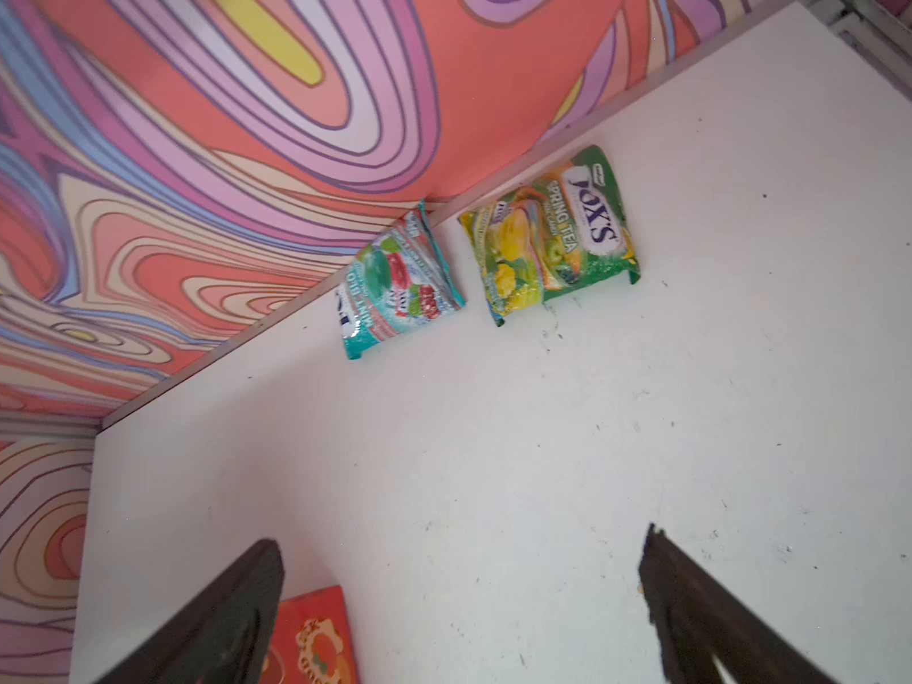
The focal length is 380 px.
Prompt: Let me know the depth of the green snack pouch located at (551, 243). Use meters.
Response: 0.345 m

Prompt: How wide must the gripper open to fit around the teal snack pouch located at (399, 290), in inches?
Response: 5.0 in

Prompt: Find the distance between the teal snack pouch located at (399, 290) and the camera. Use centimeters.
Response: 41.9 cm

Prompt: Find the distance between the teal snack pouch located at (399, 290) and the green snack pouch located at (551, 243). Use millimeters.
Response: 168 mm

